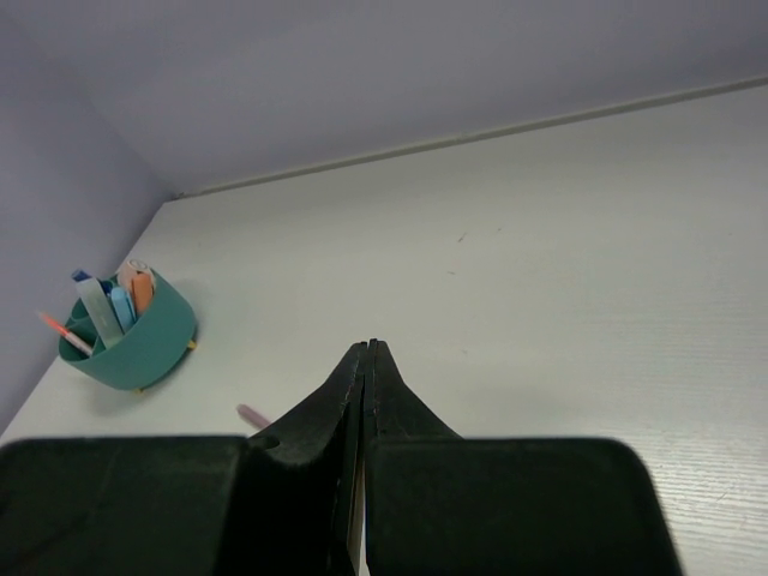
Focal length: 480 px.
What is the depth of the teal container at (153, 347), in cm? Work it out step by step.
Physical size ≈ 13.8 cm
Opposite edges: (86, 374), (172, 287)
Size in pixels = sqrt((172 - 86)^2 + (374 - 287)^2) = 122 px
Depth = focal length * physical size / size in pixels = 480 * 13.8 / 122 = 54.3 cm
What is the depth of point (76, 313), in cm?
60.7
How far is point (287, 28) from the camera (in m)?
0.644
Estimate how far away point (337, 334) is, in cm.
53.1
